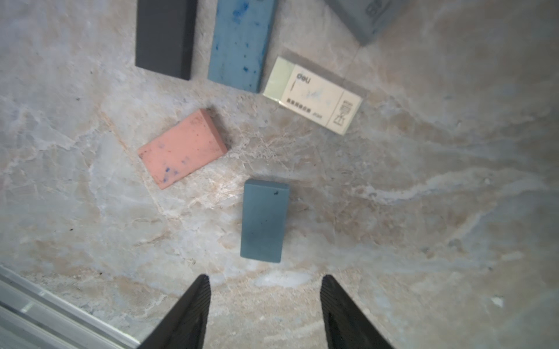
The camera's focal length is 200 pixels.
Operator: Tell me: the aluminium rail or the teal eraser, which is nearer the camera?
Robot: The teal eraser
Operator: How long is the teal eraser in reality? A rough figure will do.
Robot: 5 cm
